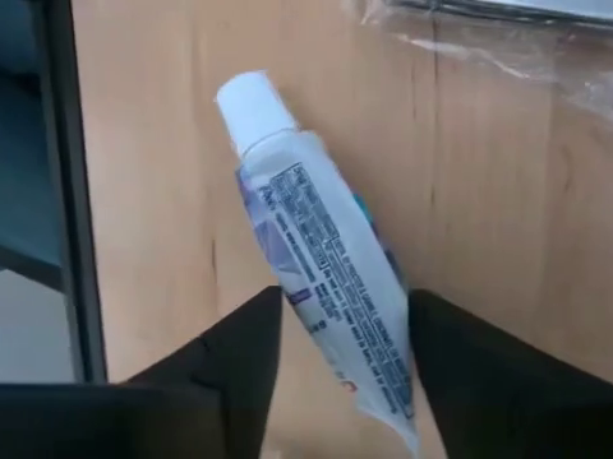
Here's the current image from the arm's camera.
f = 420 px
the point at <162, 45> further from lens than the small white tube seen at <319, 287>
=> Yes.
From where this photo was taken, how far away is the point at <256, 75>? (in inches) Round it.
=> Approx. 4 inches.
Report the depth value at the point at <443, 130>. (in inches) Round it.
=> Approx. 4 inches.
